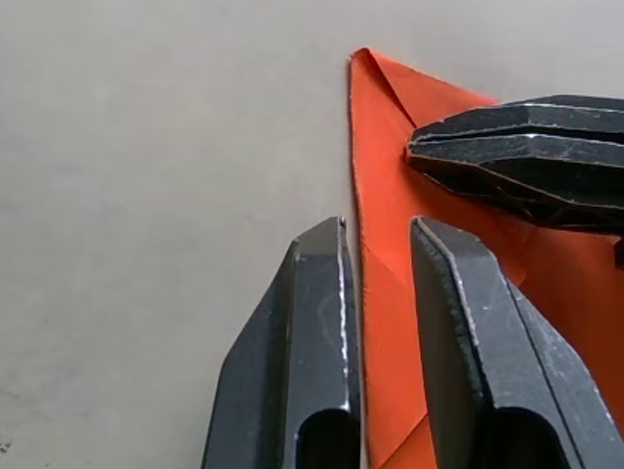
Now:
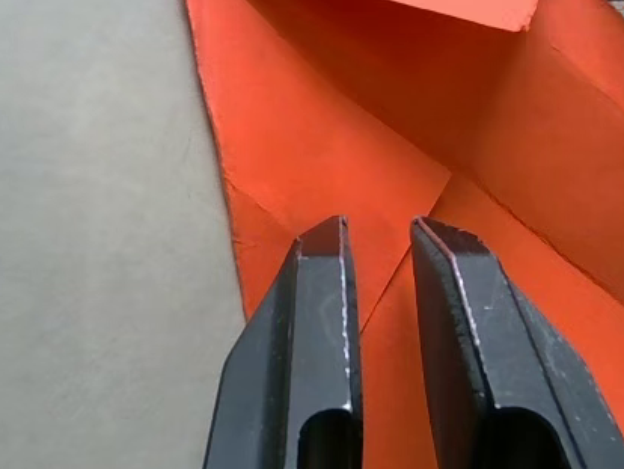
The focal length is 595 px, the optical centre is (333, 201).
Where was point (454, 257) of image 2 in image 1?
on the gripper
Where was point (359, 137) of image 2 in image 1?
hidden
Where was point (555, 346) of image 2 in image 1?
on the gripper
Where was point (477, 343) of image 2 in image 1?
on the gripper
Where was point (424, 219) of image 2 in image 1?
on the gripper
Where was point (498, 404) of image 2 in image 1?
on the gripper
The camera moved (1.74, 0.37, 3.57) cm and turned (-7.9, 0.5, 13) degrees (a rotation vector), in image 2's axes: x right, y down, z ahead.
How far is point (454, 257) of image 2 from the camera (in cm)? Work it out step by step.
Same point in image 1: it moves with the camera, so can't triangulate
Estimated depth: about 7.7 cm
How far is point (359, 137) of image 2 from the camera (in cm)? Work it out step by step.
Same point in image 1: hidden, so can't triangulate
Estimated depth: about 11.8 cm
